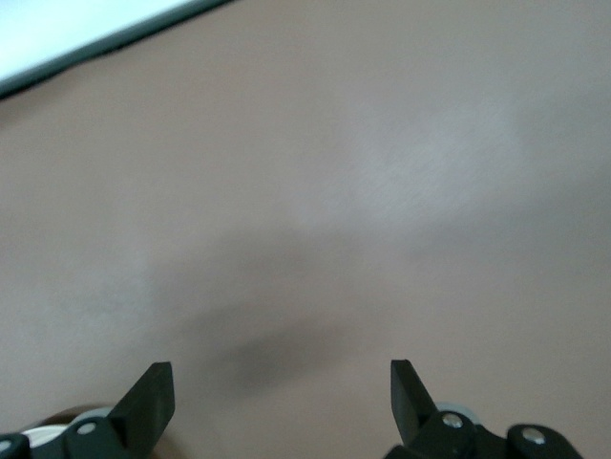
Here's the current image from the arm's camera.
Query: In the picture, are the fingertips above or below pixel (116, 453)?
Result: Above.
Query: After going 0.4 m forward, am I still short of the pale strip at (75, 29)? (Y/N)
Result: N.
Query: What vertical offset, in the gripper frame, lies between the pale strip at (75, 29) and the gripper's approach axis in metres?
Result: up: 0.221
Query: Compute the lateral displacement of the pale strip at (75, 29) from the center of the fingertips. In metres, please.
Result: left: 0.198
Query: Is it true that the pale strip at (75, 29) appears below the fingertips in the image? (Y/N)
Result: N.
